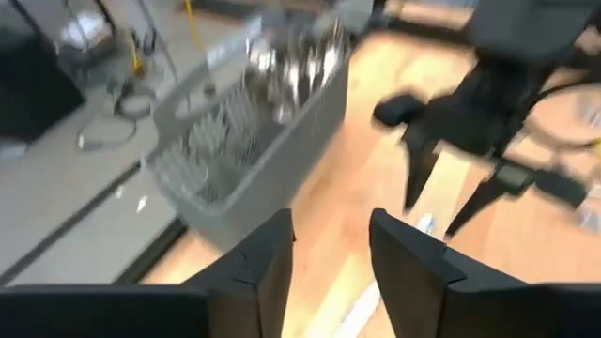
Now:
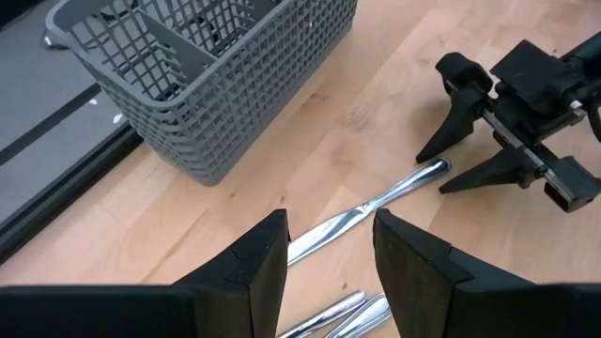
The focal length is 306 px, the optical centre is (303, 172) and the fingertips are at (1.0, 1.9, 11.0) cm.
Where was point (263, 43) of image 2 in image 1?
[282, 152]
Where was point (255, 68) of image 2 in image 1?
[278, 168]
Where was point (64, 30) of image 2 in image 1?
[150, 163]
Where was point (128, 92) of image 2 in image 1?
[193, 204]
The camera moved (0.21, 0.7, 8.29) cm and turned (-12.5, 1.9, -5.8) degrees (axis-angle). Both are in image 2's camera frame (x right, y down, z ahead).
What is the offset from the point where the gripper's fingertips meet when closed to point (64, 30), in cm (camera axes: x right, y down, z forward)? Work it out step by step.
Same point in image 1: (150, 163)
Lens distortion: small
Without the rotation = (150, 163) rotated by (12.5, -1.9, 5.8) degrees = (136, 77)
Parallax in x = 136 - 64 = 72 px
Pixels from centre = 136 - 303 = -167 px
Depth = (focal length * move right - pixels from centre * move ahead) / parallax = (306 * 0.21 - (-167) * 8.29) / 72 = (64.26 - (-1384.43)) / 72 = 1448.69 / 72 = 20.1 cm
Right of the camera: about -16.0 cm
Down from the camera: about -9.4 cm
Offset = (right, down, depth) - fingertips = (-16.0, -9.4, 20.1) - (1.0, 1.9, 11.0) = (-17.0, -11.3, 9.1) cm
Is that point where the fingertips would close? no
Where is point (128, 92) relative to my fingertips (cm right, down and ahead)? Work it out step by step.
Same point in image 1: (193, 204)
Lens distortion: small
Without the rotation = (193, 204) rotated by (12.5, -1.9, 5.8) degrees = (181, 125)
Parallax in x = 181 - 128 = 53 px
Pixels from centre = 181 - 303 = -122 px
Depth = (focal length * move right - pixels from centre * move ahead) / parallax = (306 * 0.21 - (-122) * 8.29) / 53 = (64.26 - (-1011.38)) / 53 = 1075.64 / 53 = 20.3 cm
Right of the camera = (x - centre x) * depth / focal length = (128 - 303) * 20.3 / 306 = -11.6 cm
Down from the camera = (y - centre y) * depth / focal length = (92 - 172) * 20.3 / 306 = -5.3 cm
Offset = (right, down, depth) - fingertips = (-11.6, -5.3, 20.3) - (1.0, 1.9, 11.0) = (-12.6, -7.2, 9.3) cm
Is that point where the fingertips would close? no
